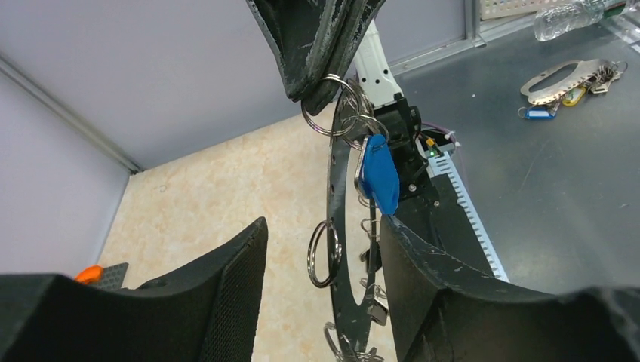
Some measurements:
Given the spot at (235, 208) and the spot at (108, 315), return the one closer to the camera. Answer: the spot at (108, 315)
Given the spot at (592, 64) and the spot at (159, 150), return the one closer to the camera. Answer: the spot at (592, 64)
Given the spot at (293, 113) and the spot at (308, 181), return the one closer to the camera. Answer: the spot at (308, 181)
